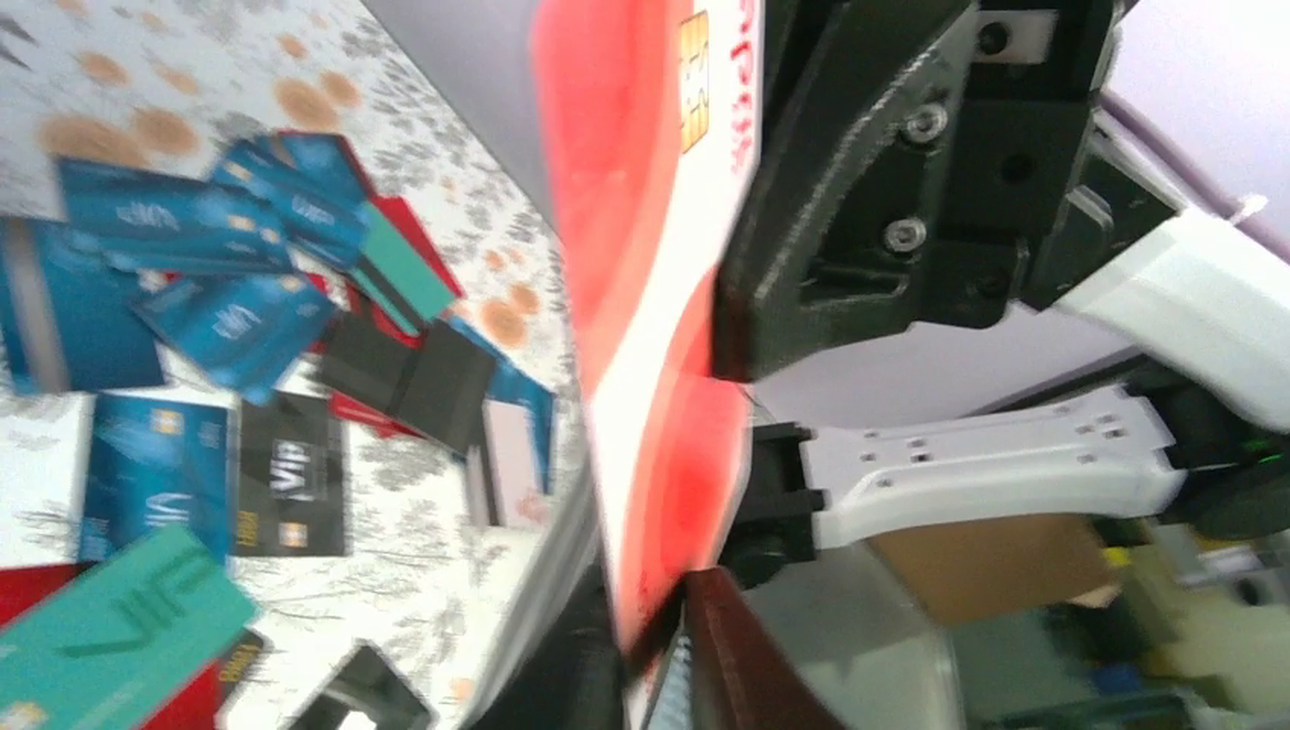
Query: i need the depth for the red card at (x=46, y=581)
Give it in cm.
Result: 23.5 cm
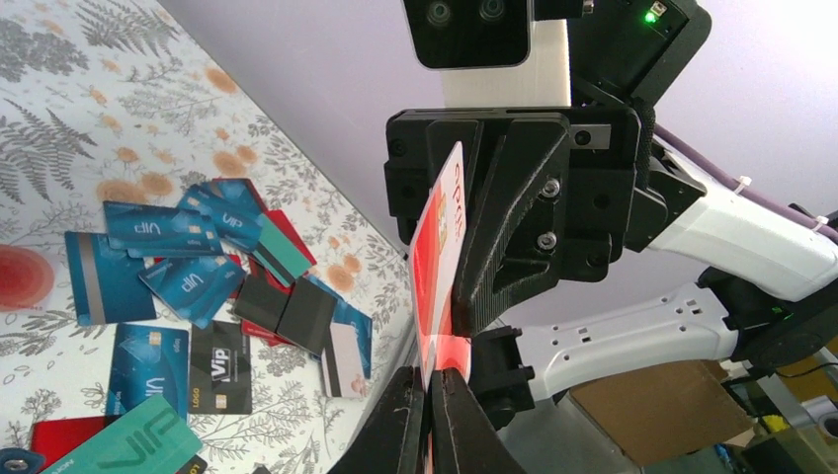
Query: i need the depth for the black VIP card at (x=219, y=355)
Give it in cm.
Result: 37.4 cm
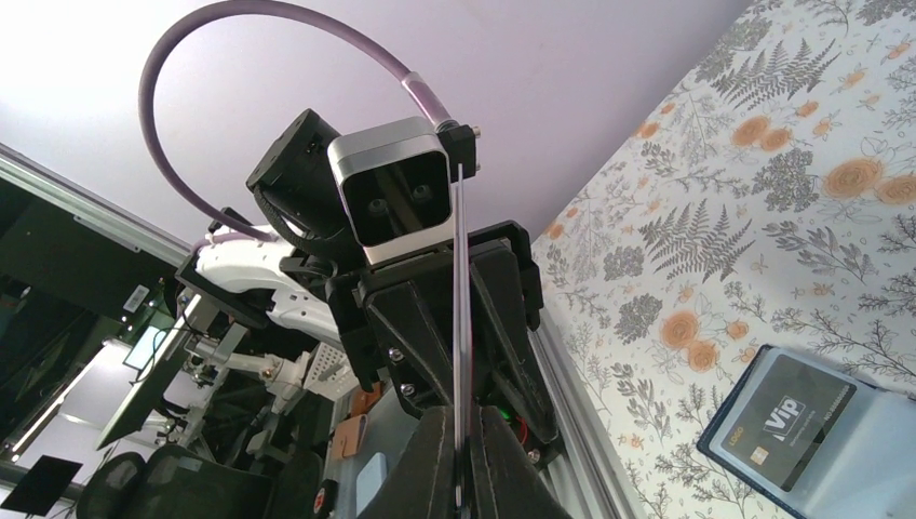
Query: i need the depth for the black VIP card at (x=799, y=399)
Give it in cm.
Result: 32.7 cm
